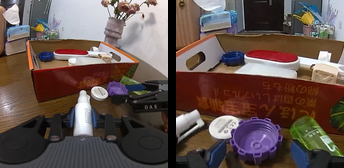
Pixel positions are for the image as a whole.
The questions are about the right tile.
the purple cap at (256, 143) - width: 0.052 metres
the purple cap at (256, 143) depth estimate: 0.162 metres
